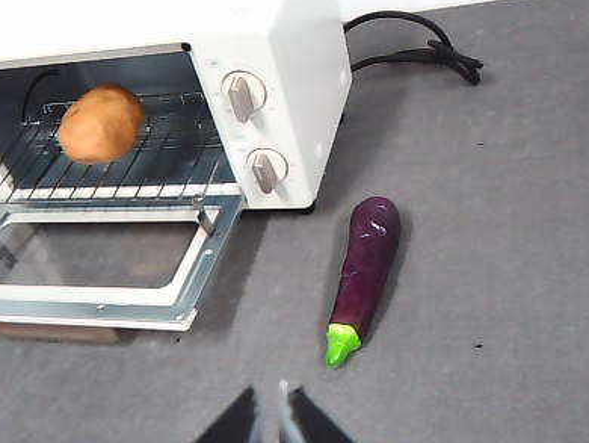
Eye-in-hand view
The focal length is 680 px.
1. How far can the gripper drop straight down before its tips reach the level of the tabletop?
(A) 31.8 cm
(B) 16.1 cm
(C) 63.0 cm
(A) 31.8 cm
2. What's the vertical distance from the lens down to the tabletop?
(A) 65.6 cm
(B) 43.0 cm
(B) 43.0 cm
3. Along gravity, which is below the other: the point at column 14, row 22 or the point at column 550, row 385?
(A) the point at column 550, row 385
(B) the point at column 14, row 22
(A) the point at column 550, row 385
